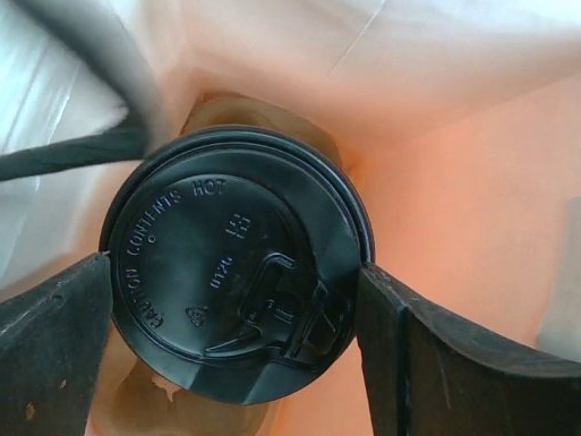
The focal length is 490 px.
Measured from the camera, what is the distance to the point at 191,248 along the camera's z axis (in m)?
0.143

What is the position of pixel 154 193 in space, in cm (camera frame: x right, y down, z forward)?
(-4.0, -0.7, 14.0)

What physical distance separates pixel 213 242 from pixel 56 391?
58 millimetres

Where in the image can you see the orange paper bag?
(478, 201)

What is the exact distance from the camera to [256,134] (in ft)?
0.468

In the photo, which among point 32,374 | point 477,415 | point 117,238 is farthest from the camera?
point 117,238

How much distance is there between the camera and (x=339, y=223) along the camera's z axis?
145mm

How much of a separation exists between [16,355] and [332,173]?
0.310ft

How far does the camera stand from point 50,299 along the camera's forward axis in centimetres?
10.2

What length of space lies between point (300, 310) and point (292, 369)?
0.74 inches

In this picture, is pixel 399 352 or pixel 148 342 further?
pixel 148 342

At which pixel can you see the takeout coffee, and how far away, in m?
(235,246), 0.143 m

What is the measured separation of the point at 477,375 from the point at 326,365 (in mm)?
85

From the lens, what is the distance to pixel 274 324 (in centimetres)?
14.6

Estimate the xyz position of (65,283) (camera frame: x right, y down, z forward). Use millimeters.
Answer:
(-54, 16, 113)

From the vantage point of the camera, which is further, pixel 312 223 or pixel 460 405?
pixel 312 223

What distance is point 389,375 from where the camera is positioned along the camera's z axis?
10.9 centimetres

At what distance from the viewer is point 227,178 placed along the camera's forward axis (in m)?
0.141

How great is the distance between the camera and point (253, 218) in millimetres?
143
